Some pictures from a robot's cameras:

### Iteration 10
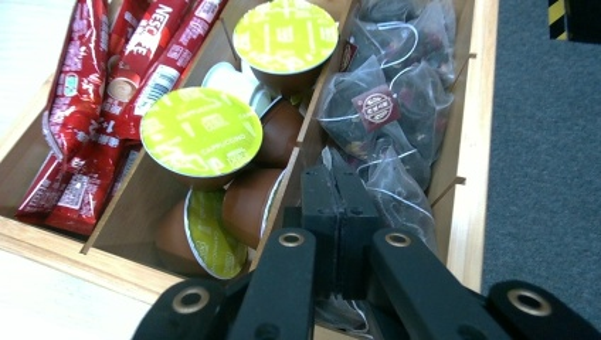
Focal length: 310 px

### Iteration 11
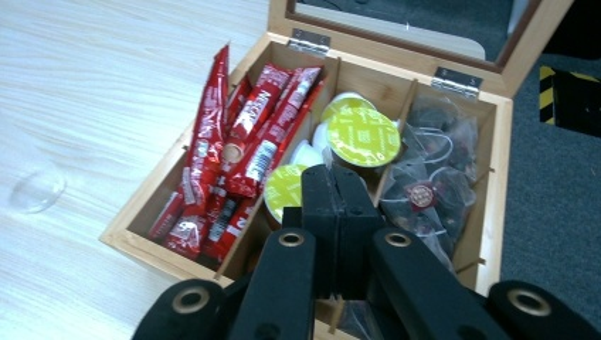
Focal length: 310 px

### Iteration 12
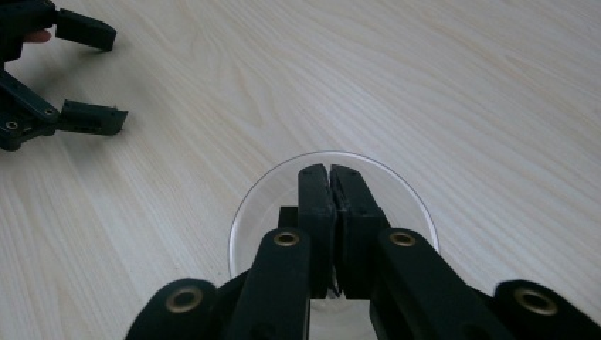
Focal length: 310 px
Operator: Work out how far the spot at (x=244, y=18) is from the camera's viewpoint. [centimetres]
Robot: 28.7cm
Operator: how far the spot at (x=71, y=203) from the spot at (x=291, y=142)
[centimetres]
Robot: 16.4cm
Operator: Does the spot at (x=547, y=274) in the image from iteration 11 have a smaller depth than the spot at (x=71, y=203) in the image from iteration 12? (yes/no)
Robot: No
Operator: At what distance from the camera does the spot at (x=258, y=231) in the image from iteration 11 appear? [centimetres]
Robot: 21.4cm
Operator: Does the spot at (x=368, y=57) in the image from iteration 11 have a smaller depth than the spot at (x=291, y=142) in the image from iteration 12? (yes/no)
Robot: No
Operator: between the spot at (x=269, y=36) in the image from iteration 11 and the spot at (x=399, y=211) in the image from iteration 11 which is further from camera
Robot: The spot at (x=269, y=36) in the image from iteration 11
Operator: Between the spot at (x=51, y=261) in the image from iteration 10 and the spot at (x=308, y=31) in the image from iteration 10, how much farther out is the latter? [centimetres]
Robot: 3.1cm
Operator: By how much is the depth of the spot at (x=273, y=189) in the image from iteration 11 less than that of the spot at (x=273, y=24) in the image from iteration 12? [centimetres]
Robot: 8.9cm
